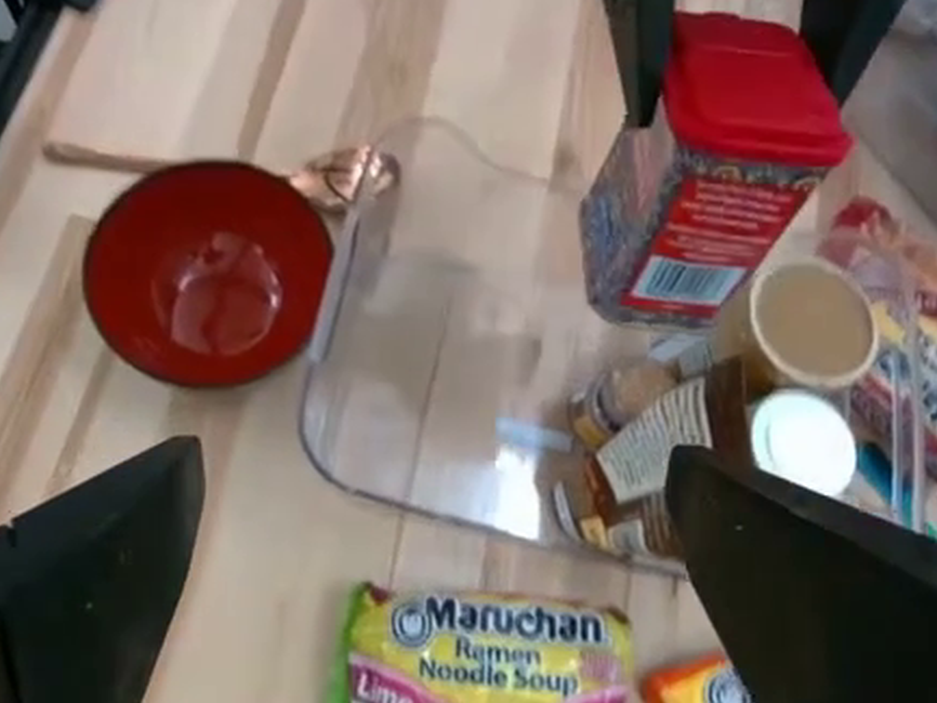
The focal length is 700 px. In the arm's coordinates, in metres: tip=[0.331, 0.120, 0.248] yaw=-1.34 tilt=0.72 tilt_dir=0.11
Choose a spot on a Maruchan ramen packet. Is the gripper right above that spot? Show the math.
Maruchan ramen packet: at (487, 656)
Where the gripper would land: (338, 567)
Error right in the picture ≈ 0.065 m
Error up in the picture ≈ -0.039 m
Picture right, in the arm's axes = (cos(yaw), sin(yaw)) = (cos(-1.34), sin(-1.34)) = (0.229, -0.973)
Picture up, in the arm's axes = (-sin(yaw), cos(yaw)) = (0.973, 0.229)
Move = error right · picture right + error up · picture up = 0.065 · (0.229, -0.973) + (-0.039) · (0.973, 0.229) = (-0.023, -0.072) m
Goal = tip + move = (0.331, 0.120) + (-0.023, -0.072) = (0.308, 0.048) m
Distance to move = √((-0.023)² + (-0.072)²) = 0.076 m
Lined up (within 0.02 m)? 0.076 ≥ 0.02, so no
